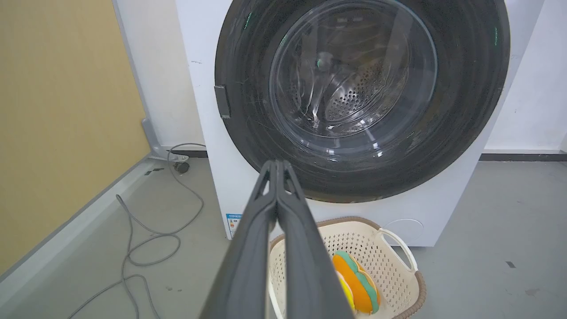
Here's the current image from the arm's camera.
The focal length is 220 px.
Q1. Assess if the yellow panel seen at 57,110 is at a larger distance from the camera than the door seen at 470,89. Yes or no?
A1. Yes.

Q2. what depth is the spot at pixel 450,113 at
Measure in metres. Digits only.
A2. 0.380

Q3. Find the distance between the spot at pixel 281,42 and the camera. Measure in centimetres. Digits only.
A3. 38.5

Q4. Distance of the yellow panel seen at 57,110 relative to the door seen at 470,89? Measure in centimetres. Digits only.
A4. 107.7

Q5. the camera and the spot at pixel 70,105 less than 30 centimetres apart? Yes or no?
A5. No.

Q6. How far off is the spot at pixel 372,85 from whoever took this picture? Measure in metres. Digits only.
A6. 0.449

